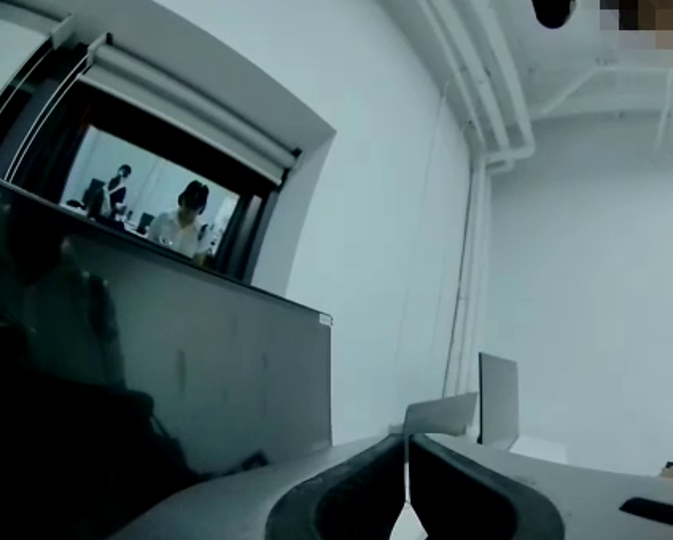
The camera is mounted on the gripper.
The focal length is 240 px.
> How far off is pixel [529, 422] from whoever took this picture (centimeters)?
93.3 cm.
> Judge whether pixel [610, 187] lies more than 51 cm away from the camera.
Yep.
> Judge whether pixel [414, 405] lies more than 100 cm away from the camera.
Nope.
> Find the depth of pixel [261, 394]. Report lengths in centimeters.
16.1 cm.
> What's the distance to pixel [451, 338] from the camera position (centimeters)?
120.0 cm.
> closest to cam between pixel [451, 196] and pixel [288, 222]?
Pixel [288, 222].
